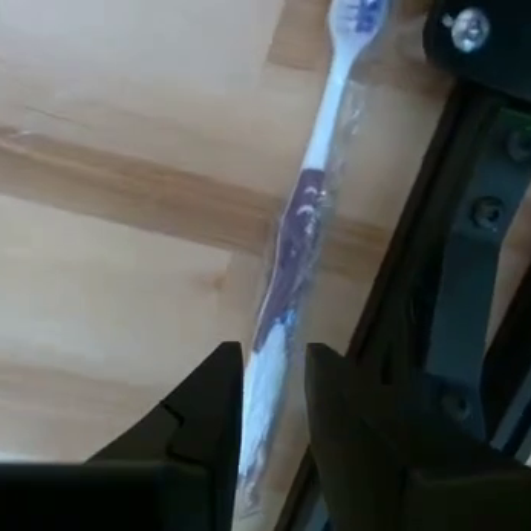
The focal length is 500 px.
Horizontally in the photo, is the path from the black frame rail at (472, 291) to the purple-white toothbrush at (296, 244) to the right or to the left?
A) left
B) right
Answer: A) left
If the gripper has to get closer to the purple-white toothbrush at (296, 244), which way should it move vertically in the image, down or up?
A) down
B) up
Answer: B) up
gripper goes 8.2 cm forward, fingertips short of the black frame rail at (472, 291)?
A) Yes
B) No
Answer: B) No
